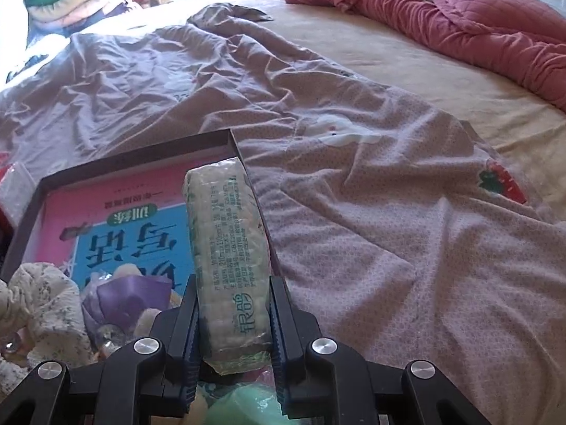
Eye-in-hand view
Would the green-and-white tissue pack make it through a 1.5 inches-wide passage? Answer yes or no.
Yes
